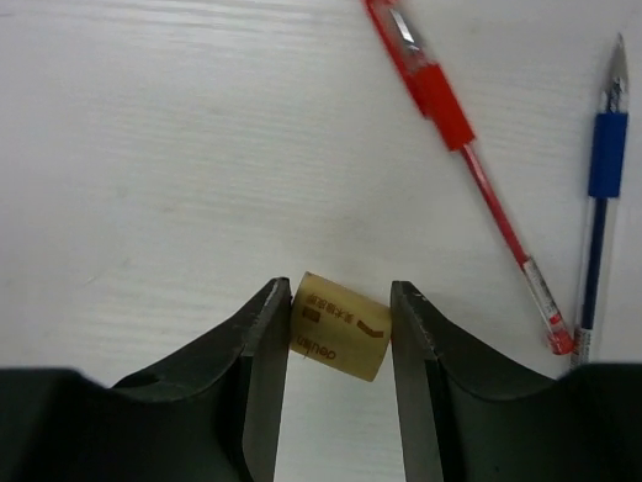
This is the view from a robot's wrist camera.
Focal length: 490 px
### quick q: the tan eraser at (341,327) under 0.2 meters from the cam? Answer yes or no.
Yes.

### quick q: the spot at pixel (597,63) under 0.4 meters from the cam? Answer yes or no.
Yes.

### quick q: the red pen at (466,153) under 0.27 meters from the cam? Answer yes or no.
Yes.

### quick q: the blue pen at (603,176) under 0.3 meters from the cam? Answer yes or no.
Yes.

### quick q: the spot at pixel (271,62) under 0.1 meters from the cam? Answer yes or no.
No.

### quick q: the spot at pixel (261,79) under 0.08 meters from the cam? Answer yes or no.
No.

